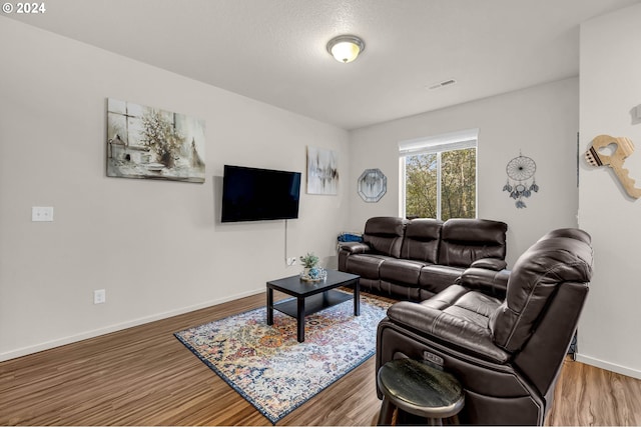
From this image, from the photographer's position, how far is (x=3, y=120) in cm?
222

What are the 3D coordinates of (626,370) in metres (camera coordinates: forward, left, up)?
(2.09, -2.22, -1.14)

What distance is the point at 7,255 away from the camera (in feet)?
7.36

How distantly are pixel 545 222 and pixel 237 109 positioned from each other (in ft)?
13.2

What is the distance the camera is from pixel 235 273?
3.71 metres

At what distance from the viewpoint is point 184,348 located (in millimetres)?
2436

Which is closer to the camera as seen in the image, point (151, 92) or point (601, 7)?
point (601, 7)

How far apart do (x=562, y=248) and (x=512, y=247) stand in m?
2.78

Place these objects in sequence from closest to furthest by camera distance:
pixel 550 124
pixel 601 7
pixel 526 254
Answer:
pixel 526 254 < pixel 601 7 < pixel 550 124

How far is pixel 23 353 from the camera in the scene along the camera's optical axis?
2295mm

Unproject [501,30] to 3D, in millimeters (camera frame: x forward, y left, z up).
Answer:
(2350, -1479, 1499)

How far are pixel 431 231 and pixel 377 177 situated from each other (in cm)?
146

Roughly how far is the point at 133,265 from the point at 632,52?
14.9 feet

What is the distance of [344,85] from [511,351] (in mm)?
3075

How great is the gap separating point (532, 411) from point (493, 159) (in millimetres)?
3340

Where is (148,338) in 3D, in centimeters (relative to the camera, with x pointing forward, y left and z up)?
(262, 156, -114)

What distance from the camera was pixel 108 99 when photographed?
2680mm

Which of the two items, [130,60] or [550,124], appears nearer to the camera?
[130,60]

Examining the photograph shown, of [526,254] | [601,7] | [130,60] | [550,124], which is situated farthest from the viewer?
[550,124]

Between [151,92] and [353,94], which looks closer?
[151,92]

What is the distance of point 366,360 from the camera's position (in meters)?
2.27

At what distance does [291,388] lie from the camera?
189 cm

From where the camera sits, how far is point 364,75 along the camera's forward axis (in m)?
3.15
